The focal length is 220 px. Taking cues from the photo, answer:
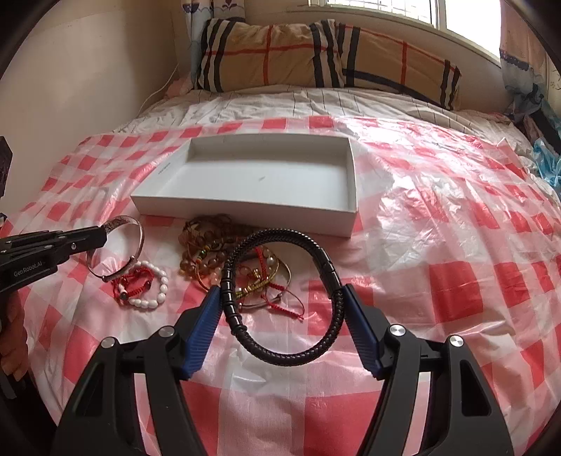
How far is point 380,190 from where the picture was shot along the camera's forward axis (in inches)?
9.74

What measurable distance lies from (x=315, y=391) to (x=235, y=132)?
50.4cm

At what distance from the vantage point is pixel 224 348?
142 millimetres

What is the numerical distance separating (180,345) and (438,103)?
1080 millimetres

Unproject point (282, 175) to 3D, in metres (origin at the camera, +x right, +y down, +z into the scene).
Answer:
(0.002, -0.086, 0.301)

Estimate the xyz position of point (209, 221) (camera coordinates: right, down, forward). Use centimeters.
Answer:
(-8.4, -1.6, 24.2)

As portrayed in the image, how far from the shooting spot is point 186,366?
61mm

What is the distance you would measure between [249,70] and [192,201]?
780 millimetres

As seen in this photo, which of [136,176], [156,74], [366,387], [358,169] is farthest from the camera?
[156,74]

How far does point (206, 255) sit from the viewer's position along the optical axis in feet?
0.701

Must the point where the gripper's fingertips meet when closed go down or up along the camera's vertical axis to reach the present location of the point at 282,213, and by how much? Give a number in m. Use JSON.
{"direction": "up", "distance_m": 0.059}

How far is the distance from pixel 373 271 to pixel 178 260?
0.195 m

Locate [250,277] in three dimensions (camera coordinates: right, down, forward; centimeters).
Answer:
(-2.9, 3.9, 19.7)

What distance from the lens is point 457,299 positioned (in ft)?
0.462

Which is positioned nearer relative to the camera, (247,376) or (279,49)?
(247,376)

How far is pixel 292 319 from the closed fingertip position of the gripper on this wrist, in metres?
0.049

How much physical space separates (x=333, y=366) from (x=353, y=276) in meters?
0.084

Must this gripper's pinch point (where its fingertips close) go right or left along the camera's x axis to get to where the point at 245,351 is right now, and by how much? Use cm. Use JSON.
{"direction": "left", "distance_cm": 2.7}

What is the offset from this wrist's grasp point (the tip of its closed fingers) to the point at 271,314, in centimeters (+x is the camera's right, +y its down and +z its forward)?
(-0.9, 2.9, 4.1)

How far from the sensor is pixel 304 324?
16.2 cm

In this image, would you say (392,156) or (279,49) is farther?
(279,49)

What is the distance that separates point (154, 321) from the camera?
0.157 meters

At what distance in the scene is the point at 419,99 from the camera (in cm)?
61.8

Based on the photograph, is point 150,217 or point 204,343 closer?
point 204,343

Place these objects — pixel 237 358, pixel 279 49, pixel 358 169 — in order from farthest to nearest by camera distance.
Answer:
pixel 279 49 > pixel 358 169 > pixel 237 358

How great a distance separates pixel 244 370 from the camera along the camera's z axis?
0.128 metres

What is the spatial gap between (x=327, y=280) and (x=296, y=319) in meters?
0.068
